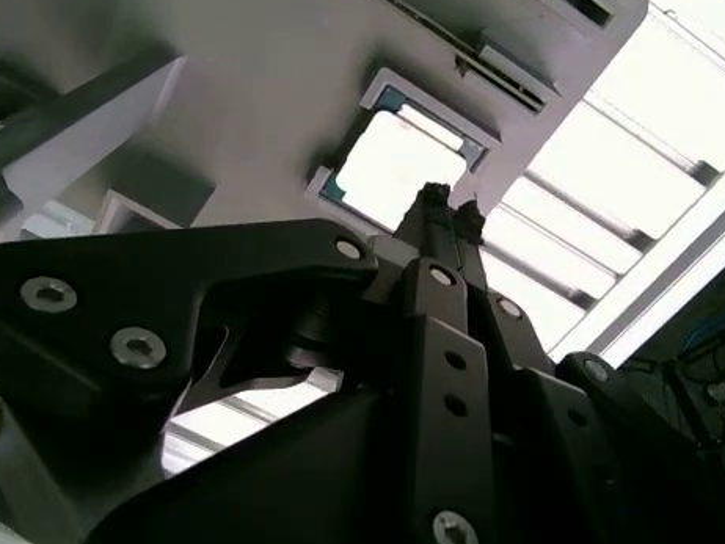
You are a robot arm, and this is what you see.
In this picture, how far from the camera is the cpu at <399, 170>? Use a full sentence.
In this image, the depth of the cpu at <399, 170> is roughly 10 inches.

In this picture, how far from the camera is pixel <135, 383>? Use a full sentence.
In this image, the depth of pixel <135, 383> is roughly 3 inches.

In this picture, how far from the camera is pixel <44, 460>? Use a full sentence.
In this image, the depth of pixel <44, 460> is roughly 3 inches.

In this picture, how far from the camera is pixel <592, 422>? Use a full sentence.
In this image, the depth of pixel <592, 422> is roughly 4 inches.

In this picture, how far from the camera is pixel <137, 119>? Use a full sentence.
In this image, the depth of pixel <137, 119> is roughly 9 inches.

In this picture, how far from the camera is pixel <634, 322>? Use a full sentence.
In this image, the depth of pixel <634, 322> is roughly 12 inches.

